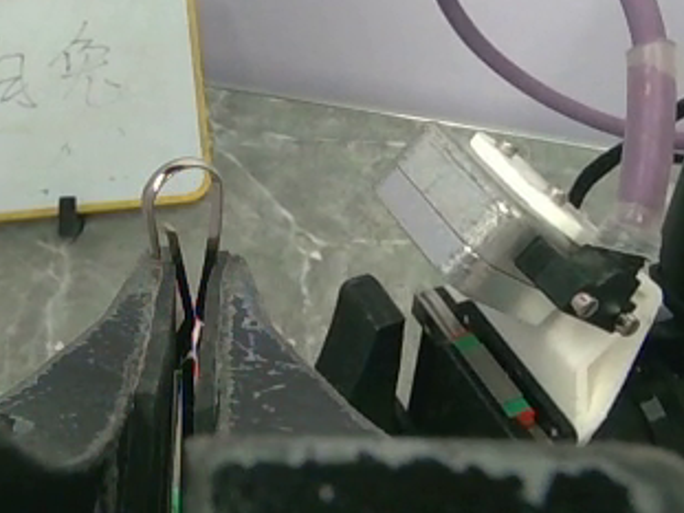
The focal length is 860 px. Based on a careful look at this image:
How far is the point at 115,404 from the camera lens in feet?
0.261

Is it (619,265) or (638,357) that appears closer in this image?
(619,265)

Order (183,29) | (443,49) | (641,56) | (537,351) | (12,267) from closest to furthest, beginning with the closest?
(641,56) → (537,351) → (12,267) → (183,29) → (443,49)

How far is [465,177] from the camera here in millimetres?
201

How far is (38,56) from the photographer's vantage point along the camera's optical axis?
2.224 feet

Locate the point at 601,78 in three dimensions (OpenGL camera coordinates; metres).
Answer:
(0.222, 0.155, -0.760)

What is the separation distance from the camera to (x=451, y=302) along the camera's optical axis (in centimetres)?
26.0

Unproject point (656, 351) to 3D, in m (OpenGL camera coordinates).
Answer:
(0.092, -0.027, -0.271)

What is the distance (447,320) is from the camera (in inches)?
9.92

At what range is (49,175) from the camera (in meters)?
0.652

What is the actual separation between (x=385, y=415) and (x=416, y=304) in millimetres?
34

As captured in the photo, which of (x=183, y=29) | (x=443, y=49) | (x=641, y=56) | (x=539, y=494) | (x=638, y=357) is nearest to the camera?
(x=539, y=494)

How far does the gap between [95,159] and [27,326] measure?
0.146 meters

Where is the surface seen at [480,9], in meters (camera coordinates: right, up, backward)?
(0.120, 0.215, -0.752)

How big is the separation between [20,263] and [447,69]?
0.418m

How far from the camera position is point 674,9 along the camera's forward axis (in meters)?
0.704

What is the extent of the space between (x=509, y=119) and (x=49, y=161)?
418 mm

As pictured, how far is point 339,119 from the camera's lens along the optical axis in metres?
0.778

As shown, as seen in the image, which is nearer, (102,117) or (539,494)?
(539,494)

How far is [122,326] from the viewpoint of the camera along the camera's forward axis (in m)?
0.104

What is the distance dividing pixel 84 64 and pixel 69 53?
0.055ft

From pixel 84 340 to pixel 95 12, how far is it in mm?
657

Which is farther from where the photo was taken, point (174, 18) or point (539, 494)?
point (174, 18)
